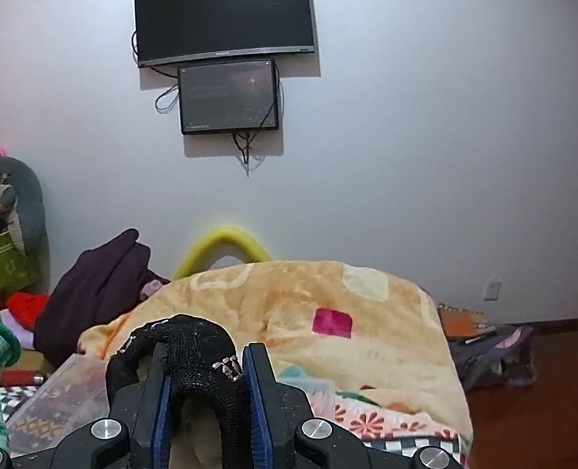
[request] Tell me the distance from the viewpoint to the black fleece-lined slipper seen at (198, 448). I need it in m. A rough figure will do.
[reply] 0.09 meters
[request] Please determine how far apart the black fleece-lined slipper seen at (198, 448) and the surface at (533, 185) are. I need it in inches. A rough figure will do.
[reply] 76 inches
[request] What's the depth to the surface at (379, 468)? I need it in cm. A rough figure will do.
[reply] 7 centimeters
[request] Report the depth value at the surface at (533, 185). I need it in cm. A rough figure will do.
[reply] 158 centimeters
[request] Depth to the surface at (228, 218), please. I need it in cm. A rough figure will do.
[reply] 165 centimeters
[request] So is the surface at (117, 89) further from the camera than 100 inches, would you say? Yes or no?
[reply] no
